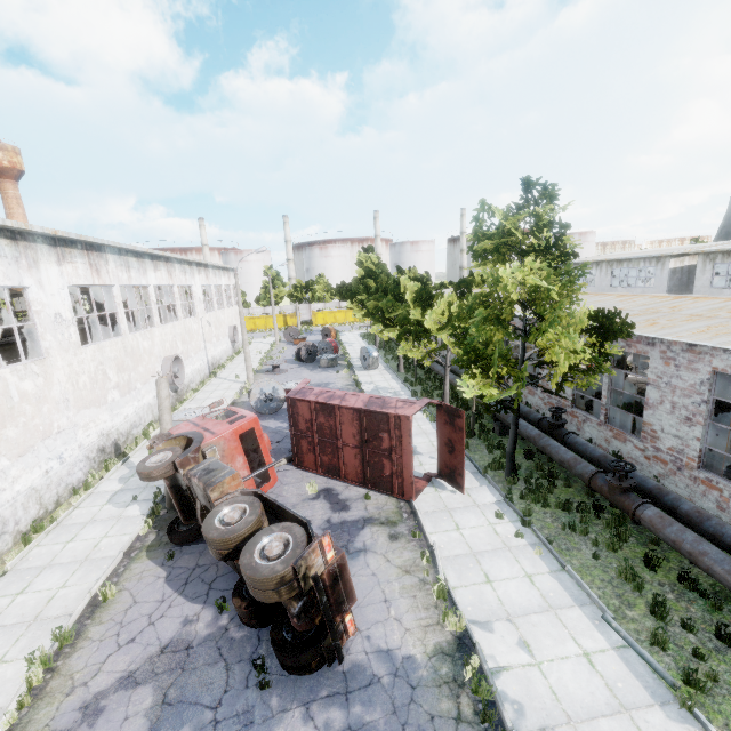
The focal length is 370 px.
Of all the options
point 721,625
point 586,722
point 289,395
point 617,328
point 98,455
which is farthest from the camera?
point 98,455

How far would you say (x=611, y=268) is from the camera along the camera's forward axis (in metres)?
41.6

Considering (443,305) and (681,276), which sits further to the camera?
(681,276)

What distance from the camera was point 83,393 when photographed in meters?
15.5

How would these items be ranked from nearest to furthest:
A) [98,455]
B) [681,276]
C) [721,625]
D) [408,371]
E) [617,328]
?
[721,625] < [617,328] < [98,455] < [408,371] < [681,276]

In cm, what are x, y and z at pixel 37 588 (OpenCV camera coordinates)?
(-875, 595, 973)

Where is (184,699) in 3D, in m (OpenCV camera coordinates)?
(-3.40, 6.27, 6.86)

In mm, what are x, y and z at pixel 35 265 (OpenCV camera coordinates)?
(-12136, -3681, 13461)

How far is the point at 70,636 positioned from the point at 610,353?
52.5 ft

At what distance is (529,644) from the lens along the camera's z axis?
7.45 m

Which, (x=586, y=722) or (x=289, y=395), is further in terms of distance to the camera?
(x=289, y=395)

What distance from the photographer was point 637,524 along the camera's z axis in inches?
380

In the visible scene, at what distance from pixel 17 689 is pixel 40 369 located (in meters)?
10.0

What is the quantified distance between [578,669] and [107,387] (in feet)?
64.7

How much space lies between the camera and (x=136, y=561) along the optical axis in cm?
1050

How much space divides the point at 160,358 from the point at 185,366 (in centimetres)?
412

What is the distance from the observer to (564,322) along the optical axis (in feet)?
37.7

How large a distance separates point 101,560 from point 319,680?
7711 mm

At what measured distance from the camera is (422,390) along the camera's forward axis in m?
23.7

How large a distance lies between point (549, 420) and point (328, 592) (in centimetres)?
1124

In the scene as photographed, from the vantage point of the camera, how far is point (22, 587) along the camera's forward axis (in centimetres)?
980

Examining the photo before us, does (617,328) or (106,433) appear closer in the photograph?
(617,328)

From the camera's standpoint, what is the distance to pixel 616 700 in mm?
6395
